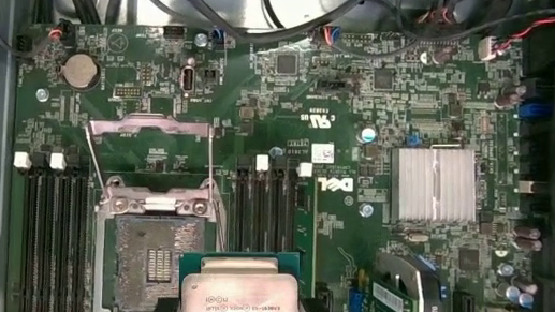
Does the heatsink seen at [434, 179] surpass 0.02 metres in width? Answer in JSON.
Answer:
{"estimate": true}
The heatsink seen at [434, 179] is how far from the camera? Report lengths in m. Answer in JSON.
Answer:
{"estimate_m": 0.241}
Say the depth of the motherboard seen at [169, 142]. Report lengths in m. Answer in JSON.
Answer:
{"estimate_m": 0.253}
